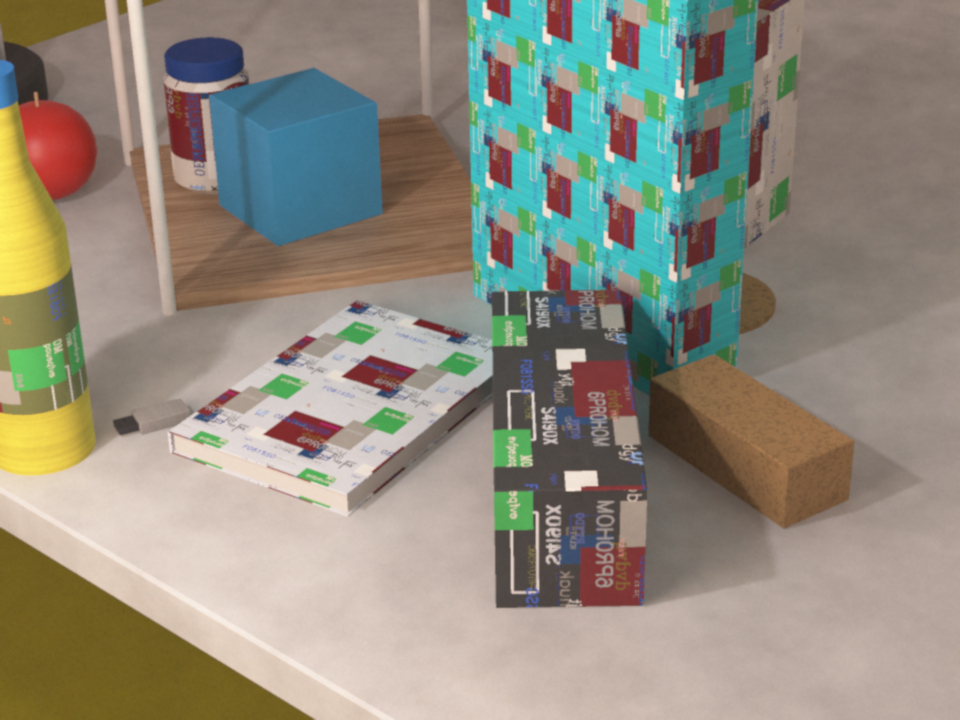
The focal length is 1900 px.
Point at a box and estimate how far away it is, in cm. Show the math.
Position in the image: (296, 155)
Endpoints: (216, 164), (378, 149)
Span in the image = sqrt((378 - 216)**2 + (164 - 149)**2) = 163 px
True span ~ 11.6 cm
Distance = focal length * true span / span in the image = 1900 * 11.6 / 163 = 135.2 cm
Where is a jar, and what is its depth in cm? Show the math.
Position in the image: (191, 104)
Endpoints: (206, 37), (206, 193)
Span in the image = 193 - 37 = 156 px
True span ~ 11.0 cm
Distance = focal length * true span / span in the image = 1900 * 11.0 / 156 = 134.0 cm
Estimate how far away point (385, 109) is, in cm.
152.9
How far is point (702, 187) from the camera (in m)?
1.060
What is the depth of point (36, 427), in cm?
105.6
